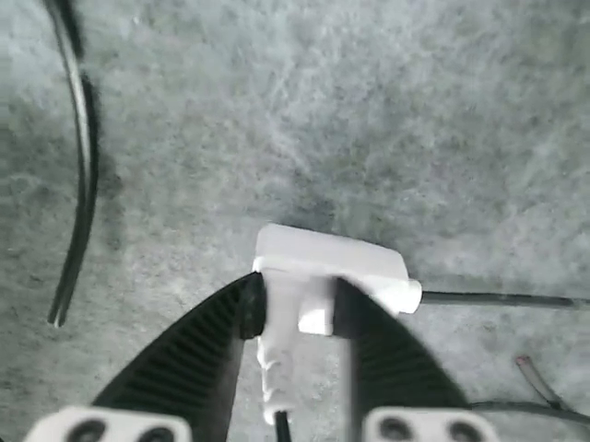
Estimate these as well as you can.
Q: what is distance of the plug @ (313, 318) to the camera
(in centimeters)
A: 11.9 centimeters
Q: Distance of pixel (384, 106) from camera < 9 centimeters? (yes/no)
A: No
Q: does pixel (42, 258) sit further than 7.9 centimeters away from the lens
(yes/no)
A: Yes
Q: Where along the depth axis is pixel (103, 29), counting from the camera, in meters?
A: 0.100 meters
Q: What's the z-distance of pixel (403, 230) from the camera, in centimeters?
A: 13.3 centimeters
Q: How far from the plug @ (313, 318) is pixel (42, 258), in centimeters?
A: 9.5 centimeters
